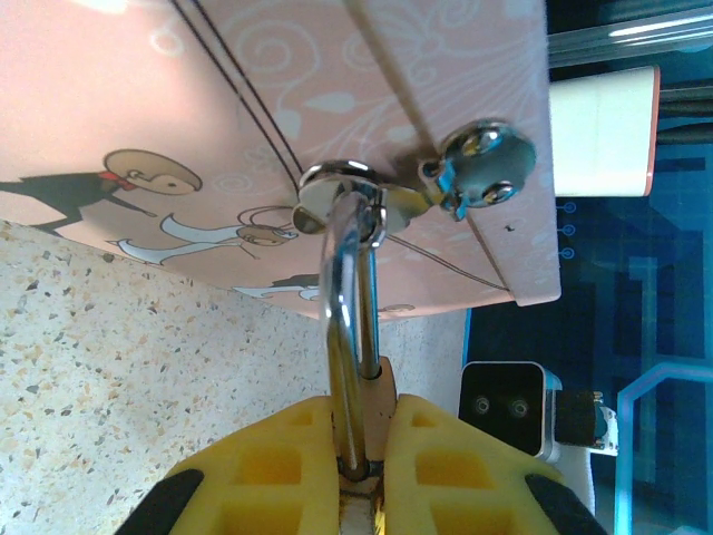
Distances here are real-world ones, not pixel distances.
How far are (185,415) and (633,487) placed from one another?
0.617 meters

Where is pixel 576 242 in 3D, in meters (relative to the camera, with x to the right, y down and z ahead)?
(0.331, -0.037, 0.649)

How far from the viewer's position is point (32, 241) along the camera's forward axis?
0.378 feet

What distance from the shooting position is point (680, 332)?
1.867ft

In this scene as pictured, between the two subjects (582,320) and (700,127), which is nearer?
(700,127)

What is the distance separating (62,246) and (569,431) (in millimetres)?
201

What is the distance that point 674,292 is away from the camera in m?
0.581

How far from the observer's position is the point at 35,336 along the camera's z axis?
117 millimetres

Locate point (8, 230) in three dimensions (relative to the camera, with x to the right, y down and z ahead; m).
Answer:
(-0.089, -0.009, 0.110)

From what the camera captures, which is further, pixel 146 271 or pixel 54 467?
pixel 146 271

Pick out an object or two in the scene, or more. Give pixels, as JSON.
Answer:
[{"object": "padlock", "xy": [343, 322]}]

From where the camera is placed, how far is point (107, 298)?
0.135 metres

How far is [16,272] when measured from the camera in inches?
4.41

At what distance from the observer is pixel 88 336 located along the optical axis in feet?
0.426

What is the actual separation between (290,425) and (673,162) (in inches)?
29.05

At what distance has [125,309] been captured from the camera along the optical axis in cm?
14.1

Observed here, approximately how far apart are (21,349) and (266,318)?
0.344ft

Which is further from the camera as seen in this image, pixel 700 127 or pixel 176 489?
pixel 700 127
